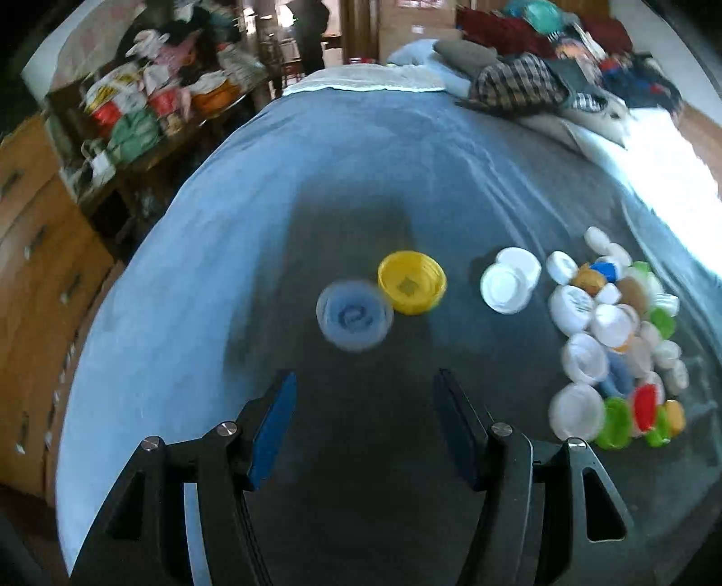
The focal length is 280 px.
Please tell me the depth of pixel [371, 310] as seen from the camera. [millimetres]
156

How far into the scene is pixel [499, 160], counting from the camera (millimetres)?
297

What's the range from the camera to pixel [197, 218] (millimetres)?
213

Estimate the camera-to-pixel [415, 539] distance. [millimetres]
85

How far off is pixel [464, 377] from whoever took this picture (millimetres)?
132

